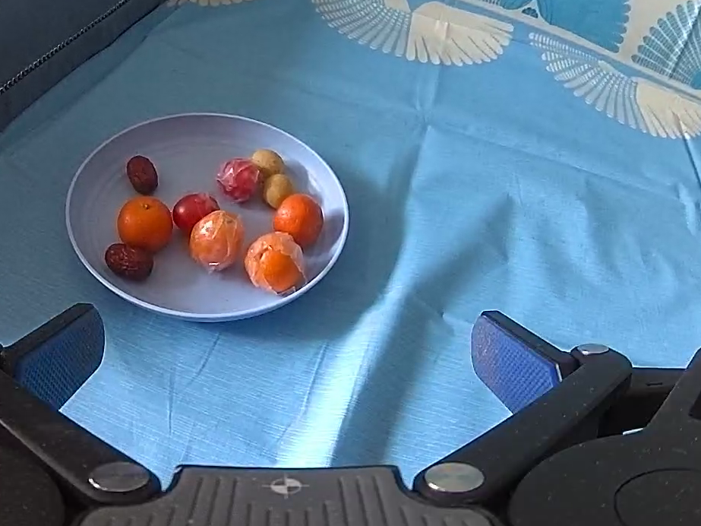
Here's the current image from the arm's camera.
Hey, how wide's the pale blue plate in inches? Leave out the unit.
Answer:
7.6
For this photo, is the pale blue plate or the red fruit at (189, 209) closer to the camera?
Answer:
red fruit
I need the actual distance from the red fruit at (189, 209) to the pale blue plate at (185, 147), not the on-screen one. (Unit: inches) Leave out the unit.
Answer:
3.3
